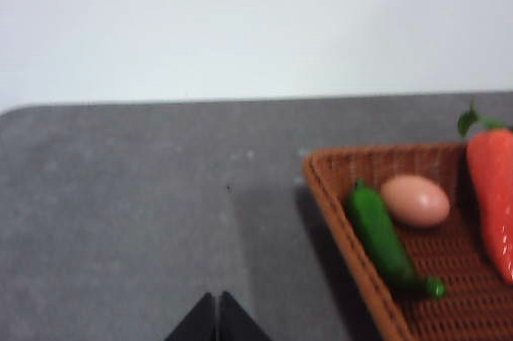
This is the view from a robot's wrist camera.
The span of the pinkish-brown ball from edge to edge is 4.5 cm.
As for the red-orange carrot and the brown wicker basket, the farther away is the red-orange carrot.
The pinkish-brown ball has a depth from the camera of 38.6 cm.
The real-world distance between the brown wicker basket at pixel column 363, row 284 and the green pepper at pixel column 382, row 235 is approximately 9.3 cm.
